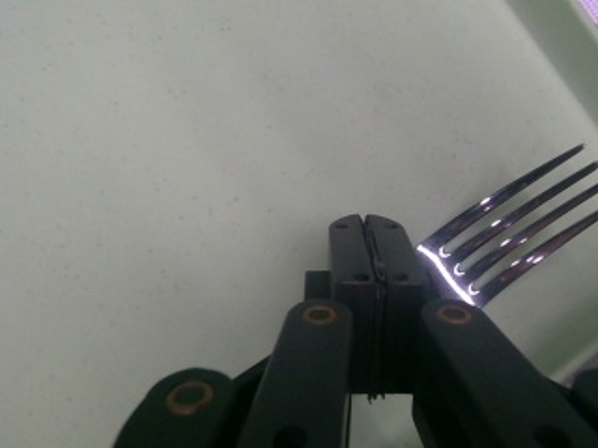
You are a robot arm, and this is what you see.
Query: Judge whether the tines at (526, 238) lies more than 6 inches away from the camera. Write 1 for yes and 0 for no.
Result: 0
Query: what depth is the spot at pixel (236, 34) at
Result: Around 4.7 inches
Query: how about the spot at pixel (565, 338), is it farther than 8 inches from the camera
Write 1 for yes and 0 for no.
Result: 0
